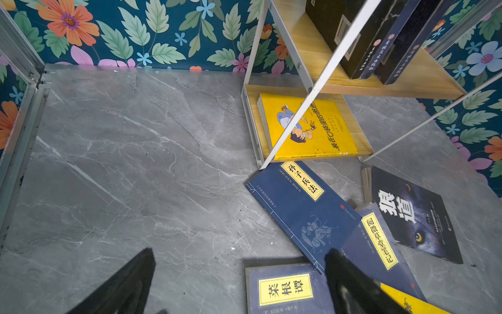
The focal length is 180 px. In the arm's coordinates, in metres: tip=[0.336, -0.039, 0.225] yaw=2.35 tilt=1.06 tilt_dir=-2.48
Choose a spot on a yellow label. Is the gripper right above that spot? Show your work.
Yellow label: pixel (291, 288)
Spot straight below the gripper: (212, 272)
Error right in the picture ~ 0.125 m
Error up in the picture ~ -0.019 m
Picture right, in the arm's axes = (cos(yaw), sin(yaw)) = (cos(2.35), sin(2.35)) = (-0.703, 0.711)
Picture up, in the arm's axes = (-sin(yaw), cos(yaw)) = (-0.711, -0.703)
Move = error right * picture right + error up * picture up = 0.125 * (-0.703, 0.711) + (-0.019) * (-0.711, -0.703) = (-0.074, 0.102) m
Goal = tip + move = (0.336, -0.039) + (-0.074, 0.102) = (0.262, 0.063) m
Length of the move = sqrt((-0.074)**2 + 0.102**2) = 0.126 m
Lined up (within 0.02 m)? 0.126 >= 0.02, so no
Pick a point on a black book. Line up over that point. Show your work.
Black book: pixel (427, 14)
Spot straight below the gripper: (212, 272)
Error right in the picture ~ 0.164 m
Error up in the picture ~ 0.189 m
Picture right, in the arm's axes = (cos(yaw), sin(yaw)) = (cos(2.35), sin(2.35)) = (-0.703, 0.711)
Picture up, in the arm's axes = (-sin(yaw), cos(yaw)) = (-0.711, -0.703)
Move = error right * picture right + error up * picture up = 0.164 * (-0.703, 0.711) + 0.189 * (-0.711, -0.703) = (-0.250, -0.016) m
Goal = tip + move = (0.336, -0.039) + (-0.250, -0.016) = (0.086, -0.055) m
Length of the move = sqrt((-0.250)**2 + (-0.016)**2) = 0.251 m
Lined up to begin with (within 0.02 m)? 0.251 >= 0.02, so no
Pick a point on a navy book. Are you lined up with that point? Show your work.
Navy book: pixel (309, 211)
Spot straight below the gripper: (212, 272)
Error right in the picture ~ 0.171 m
Error up in the picture ~ 0.094 m
Picture right, in the arm's axes = (cos(yaw), sin(yaw)) = (cos(2.35), sin(2.35)) = (-0.703, 0.711)
Picture up, in the arm's axes = (-sin(yaw), cos(yaw)) = (-0.711, -0.703)
Move = error right * picture right + error up * picture up = 0.171 * (-0.703, 0.711) + 0.094 * (-0.711, -0.703) = (-0.187, 0.055) m
Goal = tip + move = (0.336, -0.039) + (-0.187, 0.055) = (0.149, 0.016) m
Length of the move = sqrt((-0.187)**2 + 0.055**2) = 0.195 m
Lined up (within 0.02 m)? 0.195 >= 0.02, so no
